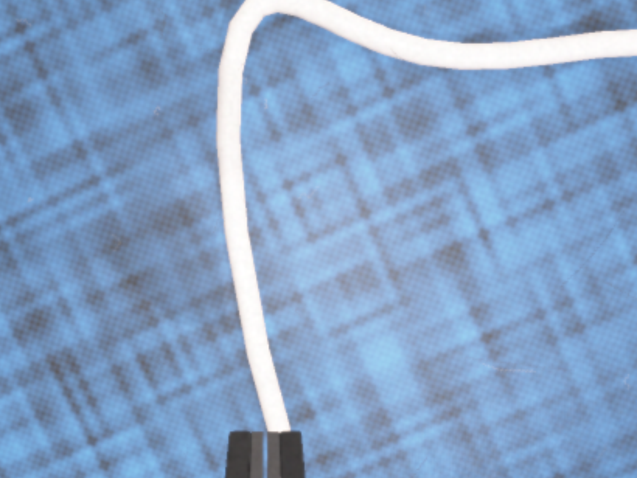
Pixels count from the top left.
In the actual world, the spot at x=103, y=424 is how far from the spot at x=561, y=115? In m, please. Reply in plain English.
I get 0.158 metres.
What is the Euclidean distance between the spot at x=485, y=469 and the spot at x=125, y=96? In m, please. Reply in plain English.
I'd say 0.150 metres.
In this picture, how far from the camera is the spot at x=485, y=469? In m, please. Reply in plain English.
Looks like 0.156 metres.
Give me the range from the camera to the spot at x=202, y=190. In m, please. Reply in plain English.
That's 0.151 metres.
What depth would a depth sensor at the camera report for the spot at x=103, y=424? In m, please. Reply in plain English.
Close to 0.152 metres.
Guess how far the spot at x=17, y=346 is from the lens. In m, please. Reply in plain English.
Approximately 0.150 metres.
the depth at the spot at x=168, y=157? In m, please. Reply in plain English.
Roughly 0.150 metres from the viewpoint.
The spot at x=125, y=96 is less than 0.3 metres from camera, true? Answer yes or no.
Yes
